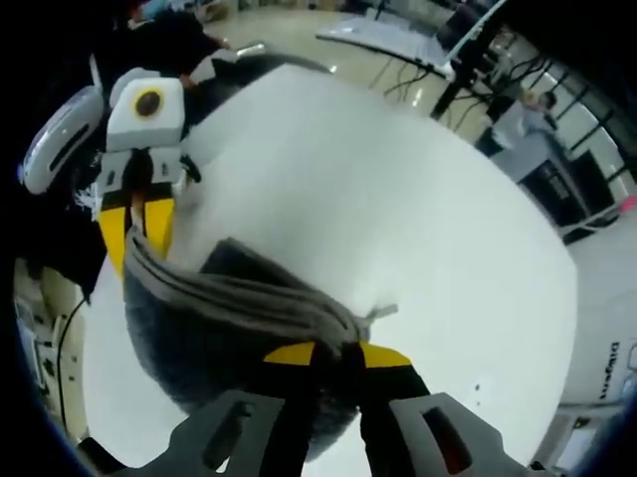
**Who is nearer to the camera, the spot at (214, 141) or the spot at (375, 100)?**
spot at (214, 141)

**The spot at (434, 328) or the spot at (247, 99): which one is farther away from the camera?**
spot at (247, 99)

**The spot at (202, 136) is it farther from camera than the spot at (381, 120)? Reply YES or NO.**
NO.

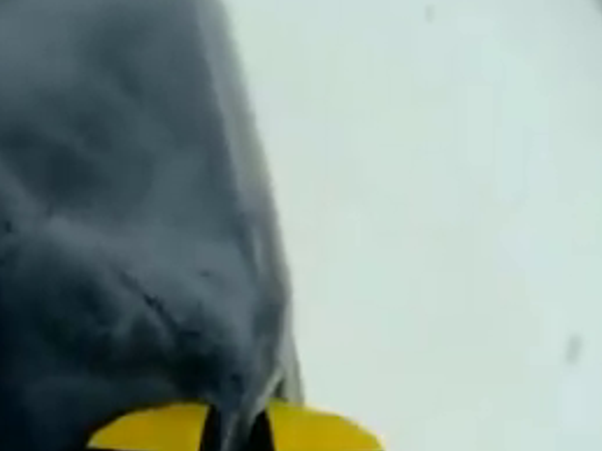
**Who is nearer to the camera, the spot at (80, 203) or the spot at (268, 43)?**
spot at (80, 203)

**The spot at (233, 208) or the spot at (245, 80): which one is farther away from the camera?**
spot at (245, 80)

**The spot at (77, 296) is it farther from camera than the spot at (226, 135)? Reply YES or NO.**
NO.

